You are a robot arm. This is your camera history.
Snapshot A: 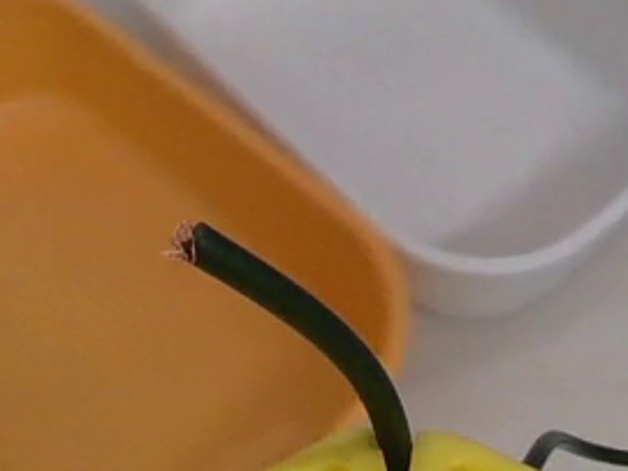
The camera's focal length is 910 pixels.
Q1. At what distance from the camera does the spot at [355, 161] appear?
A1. Roughly 38.8 centimeters from the viewpoint.

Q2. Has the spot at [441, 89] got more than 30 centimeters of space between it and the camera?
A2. Yes

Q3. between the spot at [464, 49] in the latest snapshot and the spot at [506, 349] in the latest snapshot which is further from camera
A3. The spot at [464, 49] in the latest snapshot is the more distant one.

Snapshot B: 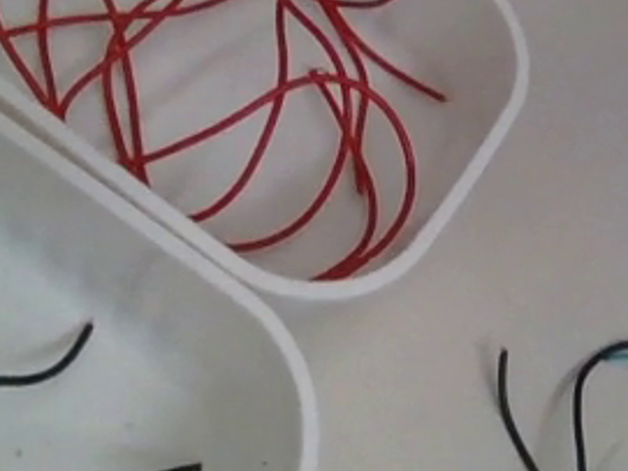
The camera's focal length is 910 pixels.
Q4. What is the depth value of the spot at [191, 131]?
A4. Somewhere near 36.2 centimeters.

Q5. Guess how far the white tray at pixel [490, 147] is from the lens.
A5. It's 32.0 centimeters away.

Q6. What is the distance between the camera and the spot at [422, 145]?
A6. I'd say 38.7 centimeters.

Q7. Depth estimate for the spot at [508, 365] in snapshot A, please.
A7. About 34.1 centimeters from the camera.

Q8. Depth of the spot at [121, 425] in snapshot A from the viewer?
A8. About 33.5 centimeters from the camera.

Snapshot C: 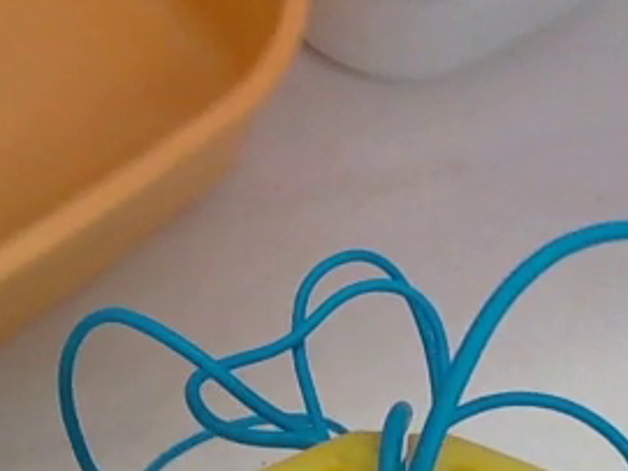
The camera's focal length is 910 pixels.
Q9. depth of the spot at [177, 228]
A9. 25.1 centimeters.

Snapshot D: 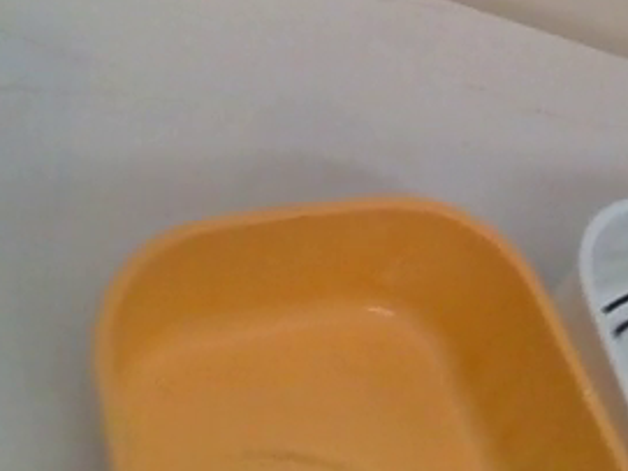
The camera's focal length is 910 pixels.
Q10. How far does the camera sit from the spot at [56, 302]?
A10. 35.0 centimeters.

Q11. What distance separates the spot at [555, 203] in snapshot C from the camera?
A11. That's 27.0 centimeters.

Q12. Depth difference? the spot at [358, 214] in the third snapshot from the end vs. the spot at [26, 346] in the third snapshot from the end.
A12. 5.0 centimeters.

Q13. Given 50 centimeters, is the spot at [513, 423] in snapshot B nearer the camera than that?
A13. Yes

